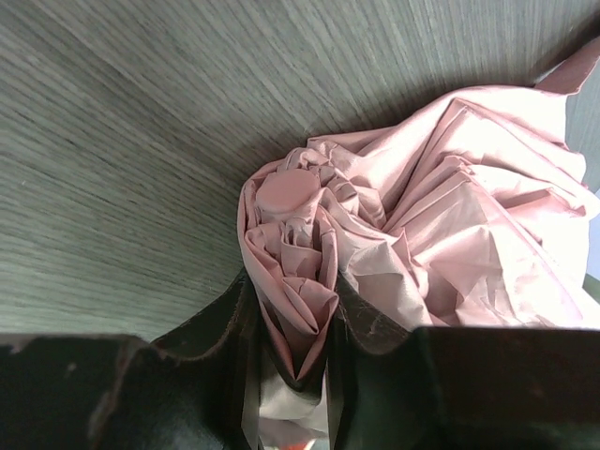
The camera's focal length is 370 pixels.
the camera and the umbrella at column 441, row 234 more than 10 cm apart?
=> Yes.
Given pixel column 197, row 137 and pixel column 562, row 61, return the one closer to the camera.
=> pixel column 197, row 137
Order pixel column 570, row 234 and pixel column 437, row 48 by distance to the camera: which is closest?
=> pixel column 437, row 48
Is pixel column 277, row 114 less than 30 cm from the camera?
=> Yes.
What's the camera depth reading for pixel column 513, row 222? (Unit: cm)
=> 16.6
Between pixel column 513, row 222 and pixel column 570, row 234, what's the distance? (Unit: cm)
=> 7.5
